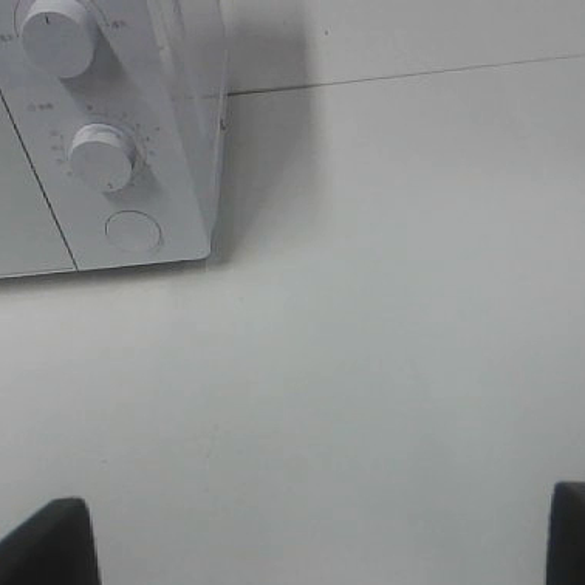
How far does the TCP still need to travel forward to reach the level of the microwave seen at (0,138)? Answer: 0.368 meters.
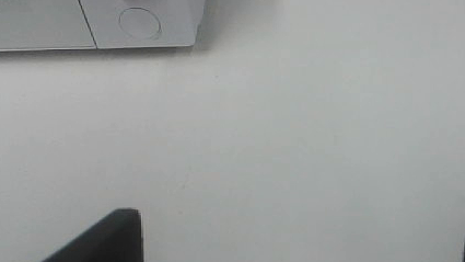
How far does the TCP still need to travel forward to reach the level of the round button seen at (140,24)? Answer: 0.395 meters.
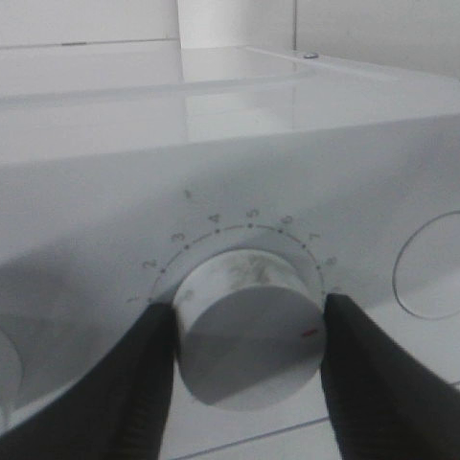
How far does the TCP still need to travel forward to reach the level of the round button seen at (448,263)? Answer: 0.019 meters.
